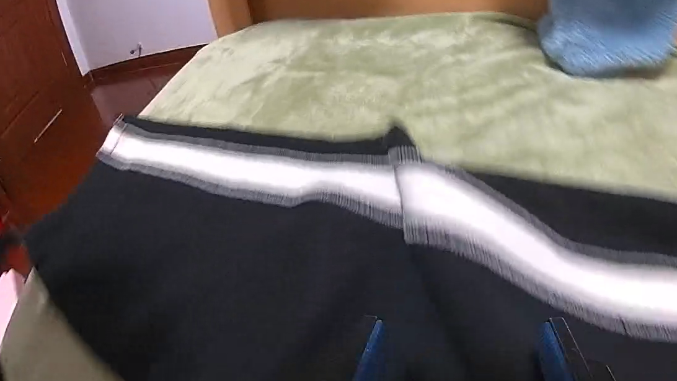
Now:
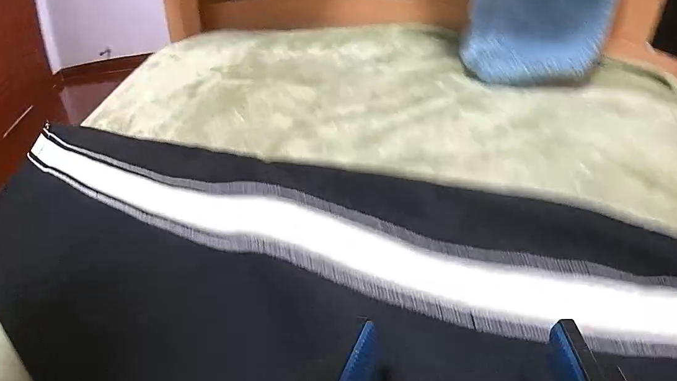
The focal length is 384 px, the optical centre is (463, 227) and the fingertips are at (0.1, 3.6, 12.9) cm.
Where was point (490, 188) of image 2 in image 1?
[599, 186]
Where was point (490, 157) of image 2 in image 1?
[593, 153]
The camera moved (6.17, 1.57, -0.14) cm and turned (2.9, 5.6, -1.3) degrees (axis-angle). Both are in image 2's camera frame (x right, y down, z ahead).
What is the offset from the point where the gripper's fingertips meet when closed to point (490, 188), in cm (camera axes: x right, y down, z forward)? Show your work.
In image 1: (599, 186)
Lens distortion: too large to triangulate
Depth: about 31.4 cm
Right of the camera = (x - centre x) * depth / focal length = (490 - 463) * 31.4 / 384 = 2.2 cm
Down from the camera = (y - centre y) * depth / focal length = (188 - 227) * 31.4 / 384 = -3.2 cm
From the fingertips = (right, down, depth) - fingertips = (2.2, -3.2, 31.4) - (0.1, 3.6, 12.9) = (2.1, -6.8, 18.5) cm
Is that point where the fingertips would close? no
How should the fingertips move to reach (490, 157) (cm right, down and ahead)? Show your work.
In image 1: (593, 153)
Lens distortion: too large to triangulate
Depth: about 34.1 cm
Right of the camera = (x - centre x) * depth / focal length = (490 - 463) * 34.1 / 384 = 2.4 cm
Down from the camera = (y - centre y) * depth / focal length = (157 - 227) * 34.1 / 384 = -6.2 cm
From the fingertips = (right, down, depth) - fingertips = (2.4, -6.2, 34.1) - (0.1, 3.6, 12.9) = (2.3, -9.8, 21.2) cm
Is that point where the fingertips would close? no
